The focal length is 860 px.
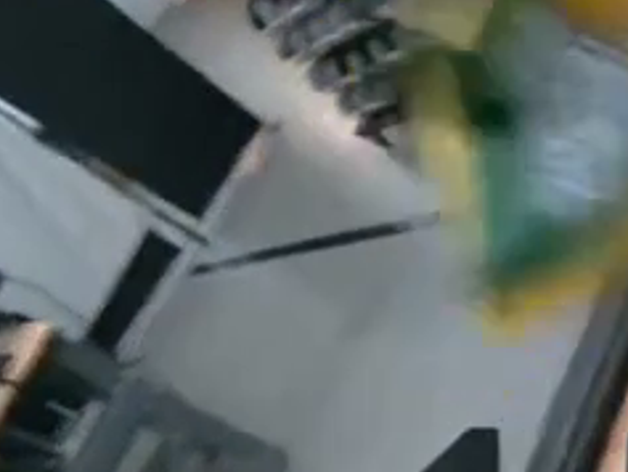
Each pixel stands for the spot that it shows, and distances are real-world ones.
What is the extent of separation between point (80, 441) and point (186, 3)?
3215 millimetres

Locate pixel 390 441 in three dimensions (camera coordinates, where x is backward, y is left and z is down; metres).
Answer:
(-2.316, -0.212, 0.561)

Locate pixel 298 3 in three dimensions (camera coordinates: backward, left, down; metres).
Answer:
(-3.202, 0.035, -0.814)

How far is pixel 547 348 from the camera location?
6.524 ft

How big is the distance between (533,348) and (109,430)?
1.274m

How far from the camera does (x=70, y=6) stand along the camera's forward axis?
15.933 feet

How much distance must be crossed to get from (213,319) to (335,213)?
0.901 metres

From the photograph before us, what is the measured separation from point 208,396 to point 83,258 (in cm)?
142.1

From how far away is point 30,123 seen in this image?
4.718 metres

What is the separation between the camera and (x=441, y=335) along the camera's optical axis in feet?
8.024

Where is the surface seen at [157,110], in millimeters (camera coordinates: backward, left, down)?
(-4983, 803, -665)

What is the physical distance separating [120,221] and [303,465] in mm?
2536

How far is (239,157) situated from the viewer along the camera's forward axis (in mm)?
5154

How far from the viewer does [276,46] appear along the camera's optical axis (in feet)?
11.629

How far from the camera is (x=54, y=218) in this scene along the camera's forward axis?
4745 millimetres

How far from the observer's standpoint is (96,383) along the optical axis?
2682mm

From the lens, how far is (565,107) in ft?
0.385
